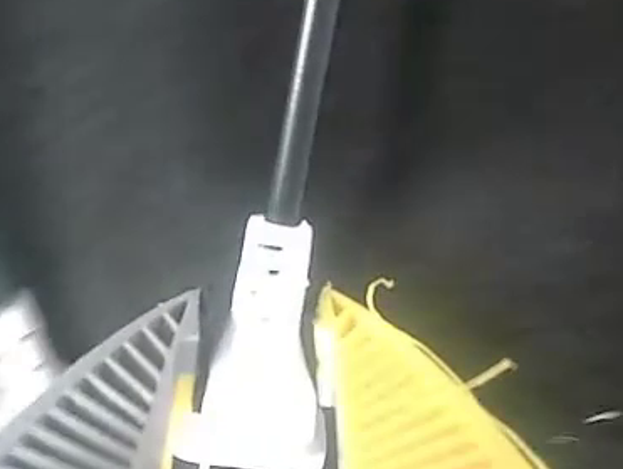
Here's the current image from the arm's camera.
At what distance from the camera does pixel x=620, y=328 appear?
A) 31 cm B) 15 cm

B

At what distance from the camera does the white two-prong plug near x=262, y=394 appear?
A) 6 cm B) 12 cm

B

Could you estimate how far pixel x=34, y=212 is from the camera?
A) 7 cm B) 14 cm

B

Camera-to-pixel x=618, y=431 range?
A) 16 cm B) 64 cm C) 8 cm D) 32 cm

A

